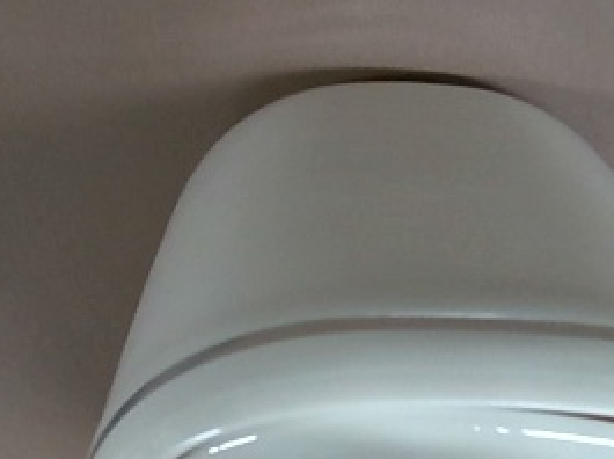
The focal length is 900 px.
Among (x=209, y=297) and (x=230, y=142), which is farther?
(x=230, y=142)

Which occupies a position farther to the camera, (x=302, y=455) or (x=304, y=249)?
(x=304, y=249)

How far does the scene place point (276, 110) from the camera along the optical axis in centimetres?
23.4

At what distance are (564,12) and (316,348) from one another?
0.471 ft

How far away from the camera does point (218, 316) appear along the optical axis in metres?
0.147

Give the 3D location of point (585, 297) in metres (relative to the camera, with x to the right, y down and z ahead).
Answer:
(0.045, 0.011, 0.143)

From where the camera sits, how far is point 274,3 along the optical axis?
0.775ft

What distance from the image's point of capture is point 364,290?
0.142 meters

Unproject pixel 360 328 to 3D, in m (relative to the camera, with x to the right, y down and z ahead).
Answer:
(0.008, 0.015, 0.134)

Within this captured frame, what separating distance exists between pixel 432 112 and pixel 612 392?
0.107 m

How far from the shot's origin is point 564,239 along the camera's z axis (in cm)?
16.2

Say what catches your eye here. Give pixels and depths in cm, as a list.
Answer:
- trash can [420,302]: 13.9 cm

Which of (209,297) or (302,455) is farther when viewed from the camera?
(209,297)

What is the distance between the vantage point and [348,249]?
156 millimetres

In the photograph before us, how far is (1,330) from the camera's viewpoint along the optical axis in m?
0.288

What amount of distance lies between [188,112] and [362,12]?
5.4cm

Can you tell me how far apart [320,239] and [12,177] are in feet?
0.443

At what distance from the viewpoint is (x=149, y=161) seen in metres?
0.258
